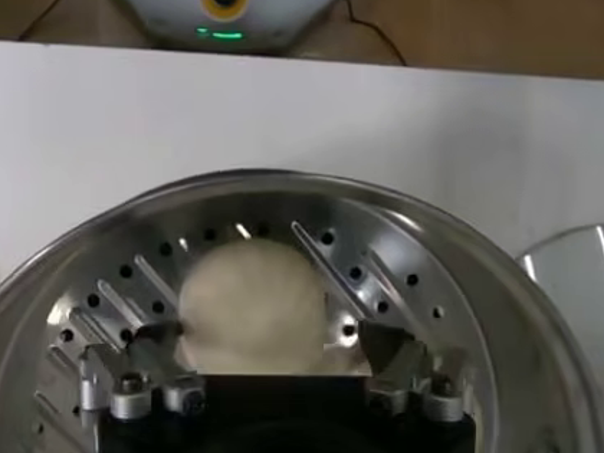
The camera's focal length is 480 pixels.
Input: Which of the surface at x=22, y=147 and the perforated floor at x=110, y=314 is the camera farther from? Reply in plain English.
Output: The more distant is the surface at x=22, y=147.
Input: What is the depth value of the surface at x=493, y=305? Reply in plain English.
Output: The surface at x=493, y=305 sits about 25.9 cm away.
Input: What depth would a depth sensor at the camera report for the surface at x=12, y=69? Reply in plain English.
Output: Approximately 34.8 cm.
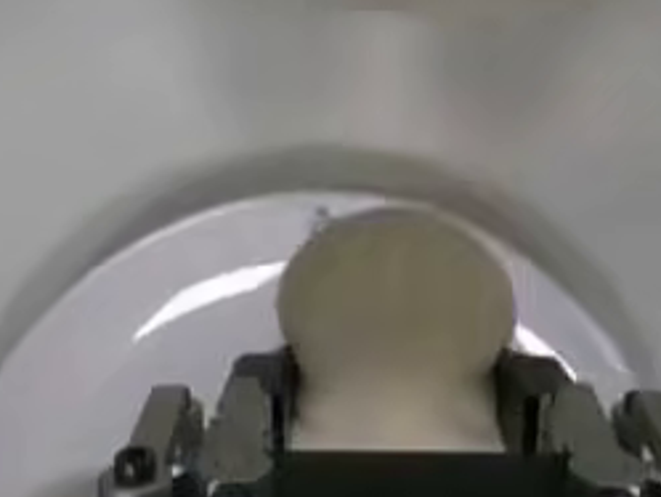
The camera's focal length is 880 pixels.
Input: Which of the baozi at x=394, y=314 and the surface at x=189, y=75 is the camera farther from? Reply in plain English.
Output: The more distant is the surface at x=189, y=75.
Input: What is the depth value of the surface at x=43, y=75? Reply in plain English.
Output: The surface at x=43, y=75 sits about 40.4 cm away.
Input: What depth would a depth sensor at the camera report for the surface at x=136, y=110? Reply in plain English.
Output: Approximately 40.5 cm.
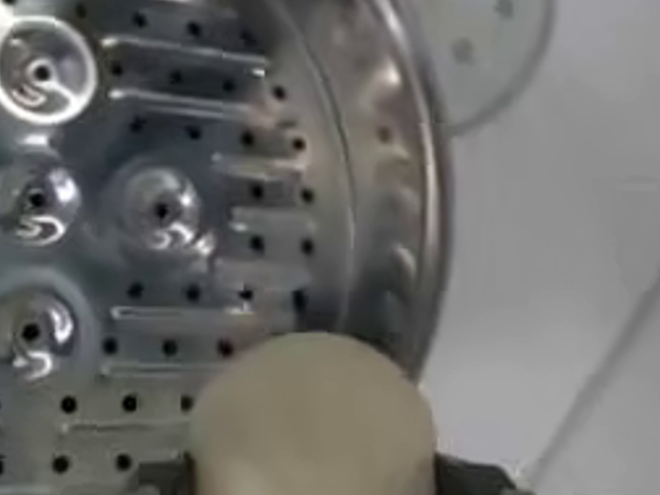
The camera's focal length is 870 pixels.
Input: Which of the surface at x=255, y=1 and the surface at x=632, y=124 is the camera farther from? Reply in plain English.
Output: The more distant is the surface at x=632, y=124.
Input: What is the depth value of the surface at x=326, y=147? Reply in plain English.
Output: The surface at x=326, y=147 sits about 39.5 cm away.
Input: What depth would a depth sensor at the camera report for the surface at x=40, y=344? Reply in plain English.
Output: Approximately 33.0 cm.
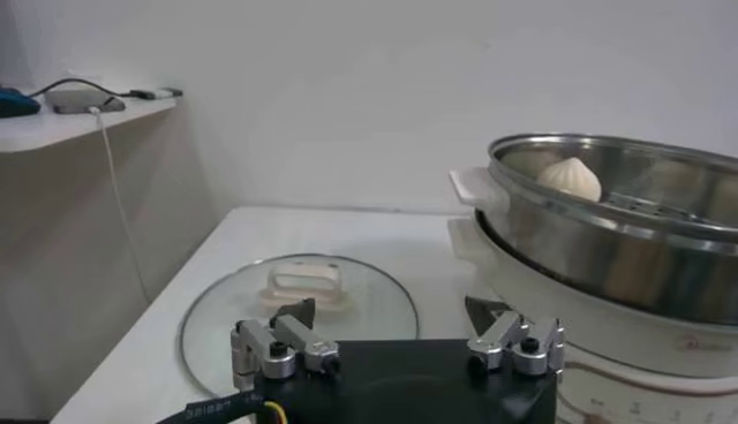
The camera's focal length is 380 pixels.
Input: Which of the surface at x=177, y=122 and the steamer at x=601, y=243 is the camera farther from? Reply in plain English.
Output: The more distant is the surface at x=177, y=122.
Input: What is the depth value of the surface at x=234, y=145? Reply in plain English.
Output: The surface at x=234, y=145 sits about 74.0 cm away.
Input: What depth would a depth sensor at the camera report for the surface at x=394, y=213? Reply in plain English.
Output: Approximately 76.8 cm.
